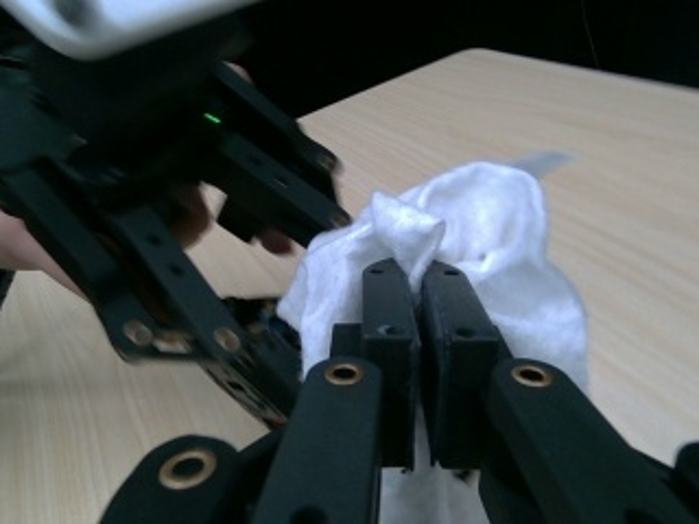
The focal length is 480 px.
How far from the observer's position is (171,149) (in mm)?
138

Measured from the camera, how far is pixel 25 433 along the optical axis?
0.866 feet

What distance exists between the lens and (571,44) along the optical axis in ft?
4.399

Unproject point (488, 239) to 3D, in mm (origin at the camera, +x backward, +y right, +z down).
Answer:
(-116, 34, -6)

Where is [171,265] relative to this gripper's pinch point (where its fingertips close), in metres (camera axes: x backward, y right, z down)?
(-0.019, -0.060, -0.006)

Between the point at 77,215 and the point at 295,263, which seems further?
the point at 295,263

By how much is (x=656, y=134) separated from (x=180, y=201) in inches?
14.89

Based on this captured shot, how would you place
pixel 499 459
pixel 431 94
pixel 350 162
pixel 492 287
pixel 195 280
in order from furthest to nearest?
pixel 431 94, pixel 350 162, pixel 195 280, pixel 492 287, pixel 499 459

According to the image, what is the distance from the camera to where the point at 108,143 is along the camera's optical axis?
12.9cm

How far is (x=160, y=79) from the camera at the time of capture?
0.354ft

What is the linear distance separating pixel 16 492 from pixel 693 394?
0.323 m

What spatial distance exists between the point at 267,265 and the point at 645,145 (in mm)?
308

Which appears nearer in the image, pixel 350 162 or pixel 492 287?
pixel 492 287

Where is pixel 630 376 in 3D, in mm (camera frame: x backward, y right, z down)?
(-219, 132, 54)

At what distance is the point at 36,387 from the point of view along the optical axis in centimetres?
29.0

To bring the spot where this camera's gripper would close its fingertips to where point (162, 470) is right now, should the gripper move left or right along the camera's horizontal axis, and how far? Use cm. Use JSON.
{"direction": "left", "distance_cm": 3.3}

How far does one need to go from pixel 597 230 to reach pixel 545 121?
168mm

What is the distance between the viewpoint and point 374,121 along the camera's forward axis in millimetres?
499

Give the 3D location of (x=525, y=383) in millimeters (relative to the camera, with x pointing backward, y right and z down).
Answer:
(-64, 24, 17)

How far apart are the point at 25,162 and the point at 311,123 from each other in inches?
16.92

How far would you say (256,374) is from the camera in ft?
0.448

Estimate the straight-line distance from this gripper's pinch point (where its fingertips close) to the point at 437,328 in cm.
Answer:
3.6

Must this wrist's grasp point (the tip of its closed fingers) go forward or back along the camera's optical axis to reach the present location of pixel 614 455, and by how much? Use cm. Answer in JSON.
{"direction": "back", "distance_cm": 6.1}

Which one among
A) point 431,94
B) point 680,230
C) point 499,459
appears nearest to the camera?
point 499,459

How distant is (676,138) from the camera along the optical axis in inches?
14.37

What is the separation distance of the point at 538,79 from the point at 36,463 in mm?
539

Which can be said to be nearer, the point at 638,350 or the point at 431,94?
the point at 638,350
